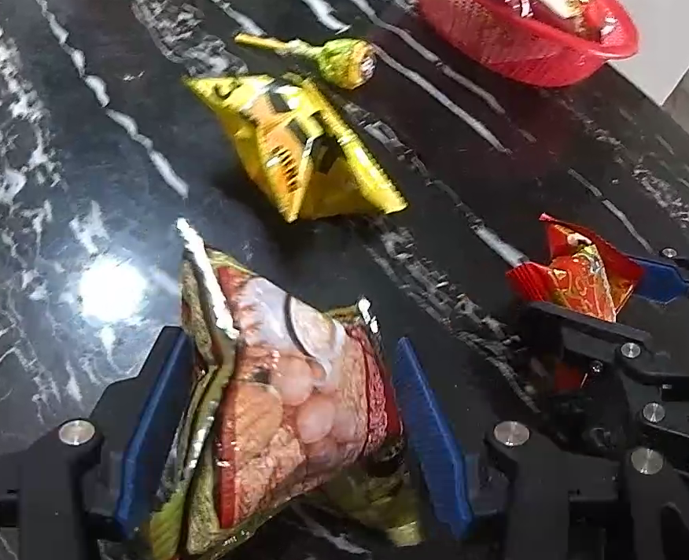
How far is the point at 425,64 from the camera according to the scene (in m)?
0.27

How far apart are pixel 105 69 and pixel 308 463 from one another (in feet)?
0.71

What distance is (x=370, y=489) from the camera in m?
0.11

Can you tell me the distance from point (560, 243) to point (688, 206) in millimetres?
181

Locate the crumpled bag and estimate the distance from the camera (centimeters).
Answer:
[292,424], 9.1 centimeters

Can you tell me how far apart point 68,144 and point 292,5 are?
0.17 meters

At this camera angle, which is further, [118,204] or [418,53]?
[418,53]

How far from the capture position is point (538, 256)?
0.697 feet

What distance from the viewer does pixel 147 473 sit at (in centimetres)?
7.1

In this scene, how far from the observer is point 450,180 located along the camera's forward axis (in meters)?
0.22

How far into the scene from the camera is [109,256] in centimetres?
16.5

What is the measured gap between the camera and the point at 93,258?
16.3cm

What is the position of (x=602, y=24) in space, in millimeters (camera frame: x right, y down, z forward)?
(169, -153, 244)

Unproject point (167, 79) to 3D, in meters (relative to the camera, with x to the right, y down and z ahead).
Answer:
(-0.087, -0.099, 0.213)

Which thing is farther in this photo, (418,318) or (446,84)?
(446,84)

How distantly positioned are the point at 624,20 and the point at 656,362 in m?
0.28

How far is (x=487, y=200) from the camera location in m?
0.22

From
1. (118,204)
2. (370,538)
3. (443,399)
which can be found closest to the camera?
(443,399)
